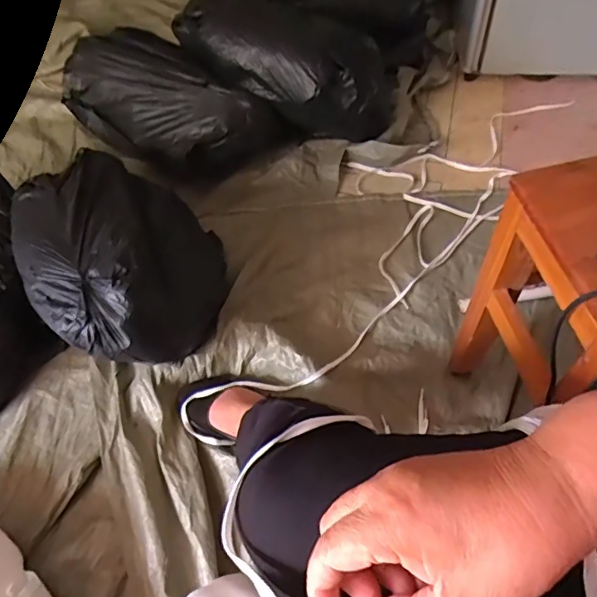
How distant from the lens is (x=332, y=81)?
966 mm

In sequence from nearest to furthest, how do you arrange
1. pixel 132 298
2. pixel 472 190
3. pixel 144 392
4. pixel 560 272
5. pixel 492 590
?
pixel 492 590 < pixel 560 272 < pixel 132 298 < pixel 144 392 < pixel 472 190

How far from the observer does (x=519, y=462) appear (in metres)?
0.25

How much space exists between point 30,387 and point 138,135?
0.57m

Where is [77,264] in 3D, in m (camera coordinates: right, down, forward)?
(-0.323, -0.049, 0.747)

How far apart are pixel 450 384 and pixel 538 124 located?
0.77m

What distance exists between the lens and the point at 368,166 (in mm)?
1154

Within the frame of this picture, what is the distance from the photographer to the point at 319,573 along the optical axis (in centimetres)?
26.4

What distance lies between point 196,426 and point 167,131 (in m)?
0.63

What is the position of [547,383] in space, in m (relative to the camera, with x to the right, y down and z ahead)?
(0.287, 0.098, 0.588)

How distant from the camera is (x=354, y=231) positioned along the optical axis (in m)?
1.07

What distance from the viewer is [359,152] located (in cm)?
113.9

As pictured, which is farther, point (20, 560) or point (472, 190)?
point (472, 190)

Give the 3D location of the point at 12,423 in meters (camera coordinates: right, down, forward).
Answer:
(-0.489, 0.214, 0.873)

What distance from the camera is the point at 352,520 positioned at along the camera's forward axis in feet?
0.83

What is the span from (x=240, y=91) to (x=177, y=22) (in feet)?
0.66

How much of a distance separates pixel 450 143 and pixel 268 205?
48.9 cm

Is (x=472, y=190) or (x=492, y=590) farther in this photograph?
(x=472, y=190)

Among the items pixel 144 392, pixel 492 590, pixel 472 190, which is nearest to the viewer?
pixel 492 590

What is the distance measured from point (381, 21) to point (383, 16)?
1.6 centimetres

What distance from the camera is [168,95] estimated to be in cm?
107.0

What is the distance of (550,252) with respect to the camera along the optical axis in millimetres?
480

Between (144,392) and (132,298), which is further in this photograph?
(144,392)
